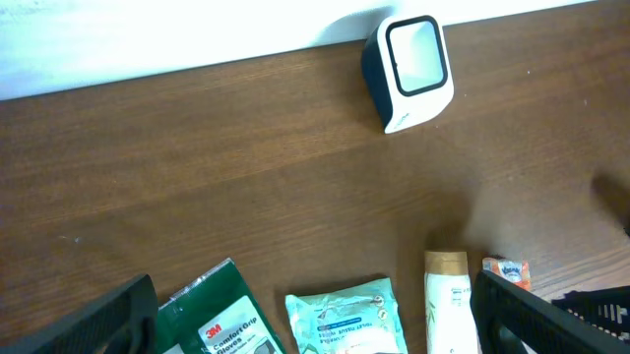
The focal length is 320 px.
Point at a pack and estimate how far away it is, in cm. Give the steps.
Location: (345, 321)
Opposite edges: (293, 333), (398, 315)
Apparent span = sqrt((398 - 293)^2 + (333 - 315)^2) = 107 px
Real span: about 12.1 cm
Distance = focal length * real span / apparent span = 320 * 12.1 / 107 = 36.2 cm
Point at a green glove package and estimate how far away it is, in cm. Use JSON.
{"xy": [211, 321], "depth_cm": 33.4}
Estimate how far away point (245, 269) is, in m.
0.361
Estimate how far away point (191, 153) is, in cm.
37.6
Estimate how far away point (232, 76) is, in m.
0.405
